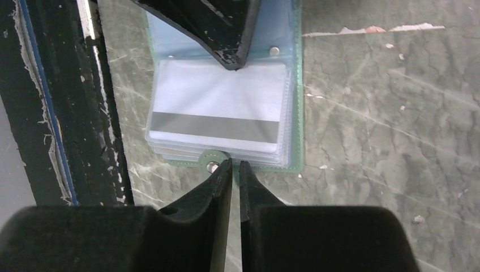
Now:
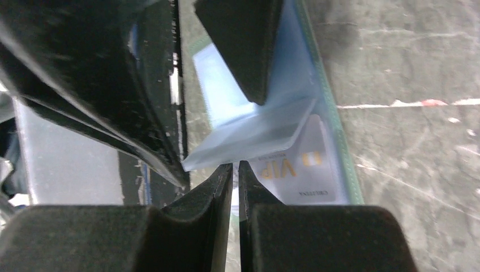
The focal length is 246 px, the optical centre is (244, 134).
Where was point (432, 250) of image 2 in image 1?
[364, 163]
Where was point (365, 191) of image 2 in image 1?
[313, 119]
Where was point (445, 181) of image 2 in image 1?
[378, 102]
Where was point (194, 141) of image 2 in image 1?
[121, 84]
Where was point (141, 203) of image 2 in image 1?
[54, 166]
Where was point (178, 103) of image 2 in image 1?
[93, 37]
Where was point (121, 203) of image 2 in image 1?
[24, 171]
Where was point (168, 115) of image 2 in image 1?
[80, 53]
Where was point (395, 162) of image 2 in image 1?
[340, 89]
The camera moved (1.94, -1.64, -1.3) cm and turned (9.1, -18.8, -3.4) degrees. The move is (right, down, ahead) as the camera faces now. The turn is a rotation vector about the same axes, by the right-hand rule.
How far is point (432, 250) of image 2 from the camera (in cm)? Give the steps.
Match in image 1: (364, 163)
Lens distortion: small
With the camera's turn undone = (364, 163) rotated by (-9.1, 18.8, 3.4) degrees = (493, 230)
Shift in x = 493 - 432 = 61 px
Pixels from centre = 493 - 244 = 249 px
Depth = (focal length * move right - pixels from centre * move ahead) / shift = (246 * 1.94 - 249 * (-1.3)) / 61 = (477.24 - (-323.7)) / 61 = 800.94 / 61 = 13.1 cm
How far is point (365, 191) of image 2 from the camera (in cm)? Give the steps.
Match in image 1: (313, 119)
Lens distortion: small
With the camera's turn undone = (313, 119) rotated by (-9.1, 18.8, 3.4) degrees = (413, 167)
Shift in x = 413 - 365 = 48 px
Pixels from centre = 413 - 244 = 169 px
Depth = (focal length * move right - pixels from centre * move ahead) / shift = (246 * 1.94 - 169 * (-1.3)) / 48 = (477.24 - (-219.7)) / 48 = 696.94 / 48 = 14.5 cm
